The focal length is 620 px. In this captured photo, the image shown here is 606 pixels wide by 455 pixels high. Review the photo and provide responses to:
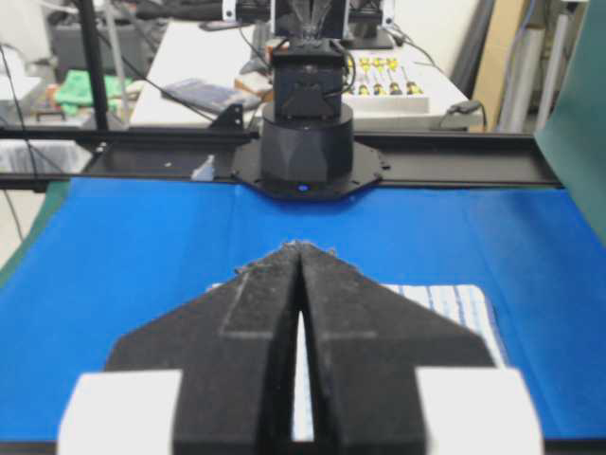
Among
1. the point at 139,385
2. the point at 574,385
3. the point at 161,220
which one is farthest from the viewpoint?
the point at 161,220

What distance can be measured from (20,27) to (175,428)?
119.37 inches

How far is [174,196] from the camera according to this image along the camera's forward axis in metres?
0.789

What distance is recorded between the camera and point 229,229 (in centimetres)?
72.2

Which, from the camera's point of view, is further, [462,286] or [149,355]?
[462,286]

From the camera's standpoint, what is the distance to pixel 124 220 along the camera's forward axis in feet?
2.406

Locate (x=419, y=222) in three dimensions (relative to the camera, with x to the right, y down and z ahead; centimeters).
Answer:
(14.7, -1.7, 75.0)

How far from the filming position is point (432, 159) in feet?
3.030

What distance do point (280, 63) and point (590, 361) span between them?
461 mm

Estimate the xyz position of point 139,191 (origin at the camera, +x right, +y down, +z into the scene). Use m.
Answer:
(-0.206, -0.058, 0.797)

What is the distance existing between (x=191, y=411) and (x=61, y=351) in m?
0.504

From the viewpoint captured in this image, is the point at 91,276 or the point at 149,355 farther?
the point at 91,276

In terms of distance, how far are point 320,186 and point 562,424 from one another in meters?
0.413

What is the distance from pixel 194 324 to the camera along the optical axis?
94 millimetres

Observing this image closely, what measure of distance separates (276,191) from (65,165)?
328mm

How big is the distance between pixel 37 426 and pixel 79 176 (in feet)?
1.451

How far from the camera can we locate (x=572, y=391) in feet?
1.700

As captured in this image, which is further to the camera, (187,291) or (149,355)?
(187,291)

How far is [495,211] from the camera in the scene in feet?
2.547

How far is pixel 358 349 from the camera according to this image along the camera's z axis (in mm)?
86

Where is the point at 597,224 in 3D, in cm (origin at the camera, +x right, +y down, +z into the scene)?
(35.5, -1.5, 73.4)

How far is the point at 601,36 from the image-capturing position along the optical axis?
689 millimetres

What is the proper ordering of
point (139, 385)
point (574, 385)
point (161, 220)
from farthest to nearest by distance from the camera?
1. point (161, 220)
2. point (574, 385)
3. point (139, 385)
